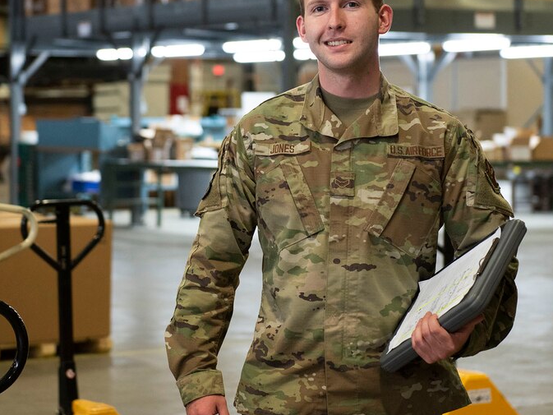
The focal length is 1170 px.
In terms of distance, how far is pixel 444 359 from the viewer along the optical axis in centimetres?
250

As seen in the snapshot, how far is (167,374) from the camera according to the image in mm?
6949

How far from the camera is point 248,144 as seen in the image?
2545 mm

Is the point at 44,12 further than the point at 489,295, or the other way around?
the point at 44,12

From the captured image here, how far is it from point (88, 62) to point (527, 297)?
56.6ft

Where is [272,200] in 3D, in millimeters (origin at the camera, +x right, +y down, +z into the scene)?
(-9, -14, 2502)

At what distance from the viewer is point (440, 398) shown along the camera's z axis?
250 centimetres

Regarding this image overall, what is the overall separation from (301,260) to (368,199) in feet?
0.62

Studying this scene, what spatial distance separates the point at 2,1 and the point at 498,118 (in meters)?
14.4

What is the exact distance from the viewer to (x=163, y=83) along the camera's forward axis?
2934 cm

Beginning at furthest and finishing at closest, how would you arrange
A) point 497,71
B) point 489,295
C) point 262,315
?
point 497,71 → point 262,315 → point 489,295

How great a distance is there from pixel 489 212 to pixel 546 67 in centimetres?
1905

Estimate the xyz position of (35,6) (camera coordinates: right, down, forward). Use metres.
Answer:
(-3.88, -3.23, 18.67)

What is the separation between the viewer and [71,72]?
25.1m

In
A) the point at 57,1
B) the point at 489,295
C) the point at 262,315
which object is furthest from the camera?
the point at 57,1

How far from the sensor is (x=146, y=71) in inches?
801

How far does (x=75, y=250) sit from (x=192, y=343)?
15.9 feet

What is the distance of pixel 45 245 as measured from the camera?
287 inches

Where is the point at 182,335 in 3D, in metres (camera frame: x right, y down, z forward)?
(-0.20, 0.27, 2.48)

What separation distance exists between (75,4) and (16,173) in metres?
2.76

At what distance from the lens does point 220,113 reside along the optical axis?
22498mm

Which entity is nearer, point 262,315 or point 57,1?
point 262,315

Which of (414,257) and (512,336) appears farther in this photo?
(512,336)
